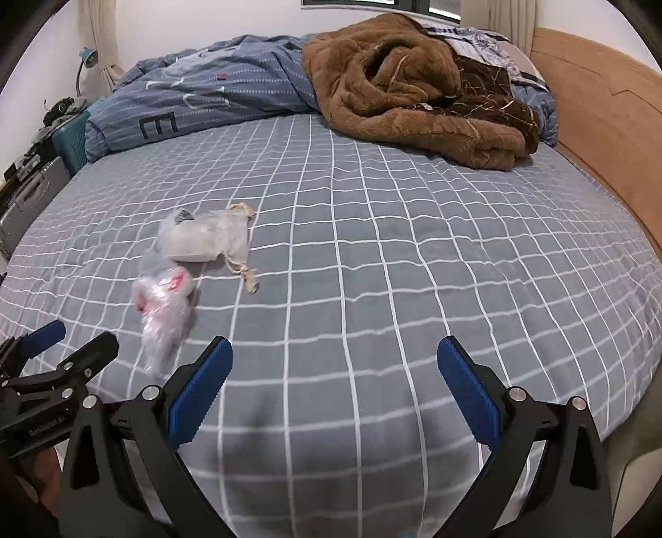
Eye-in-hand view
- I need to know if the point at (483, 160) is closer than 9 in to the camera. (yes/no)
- No.
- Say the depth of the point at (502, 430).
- Approx. 5.2 cm.
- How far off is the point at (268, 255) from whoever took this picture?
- Approx. 26.5 cm.
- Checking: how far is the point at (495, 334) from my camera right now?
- Approx. 20.6 cm.
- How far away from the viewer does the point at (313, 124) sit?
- Approx. 61.2 cm.
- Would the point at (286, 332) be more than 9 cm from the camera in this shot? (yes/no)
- Yes.
